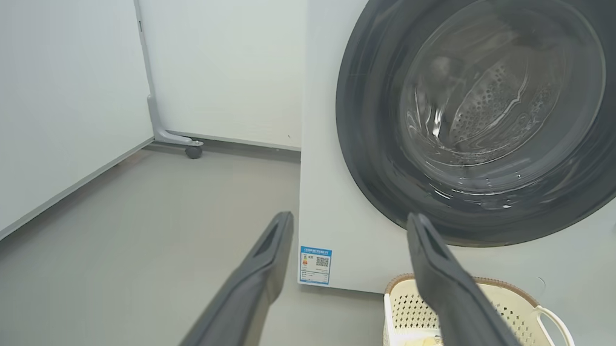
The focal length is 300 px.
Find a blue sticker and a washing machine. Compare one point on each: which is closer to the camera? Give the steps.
Blue sticker: pixel (315, 256), depth ≈ 61.4 cm
Washing machine: pixel (498, 75), depth ≈ 46.9 cm
Compare the depths: 46.9 < 61.4
Closer to the camera: washing machine
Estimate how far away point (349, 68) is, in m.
0.401
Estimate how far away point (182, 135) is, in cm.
120.3
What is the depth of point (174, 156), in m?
1.171
